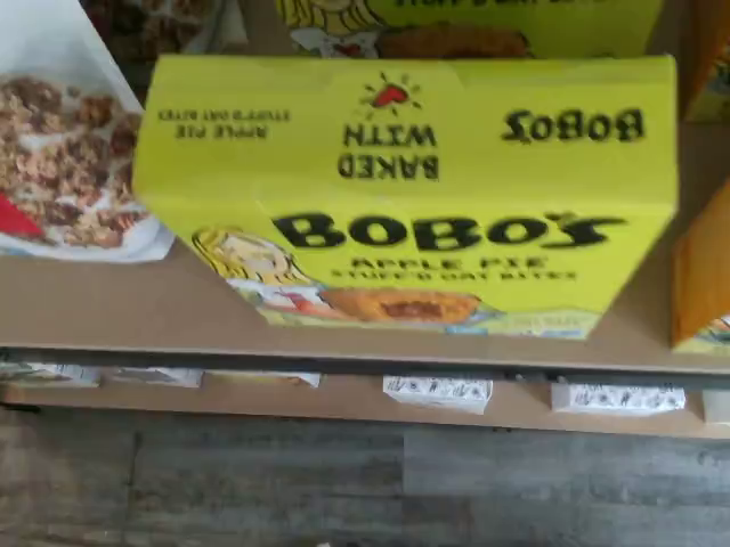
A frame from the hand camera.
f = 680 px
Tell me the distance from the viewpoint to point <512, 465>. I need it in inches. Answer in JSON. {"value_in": 39.7}
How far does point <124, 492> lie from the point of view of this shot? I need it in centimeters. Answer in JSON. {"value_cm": 108.5}
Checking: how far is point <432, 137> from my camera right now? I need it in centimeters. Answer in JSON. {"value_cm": 19.5}
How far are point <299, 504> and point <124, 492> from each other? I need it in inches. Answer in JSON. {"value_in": 11.1}
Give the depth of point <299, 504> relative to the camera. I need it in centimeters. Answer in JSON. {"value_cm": 104.0}
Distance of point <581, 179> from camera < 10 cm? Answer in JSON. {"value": false}
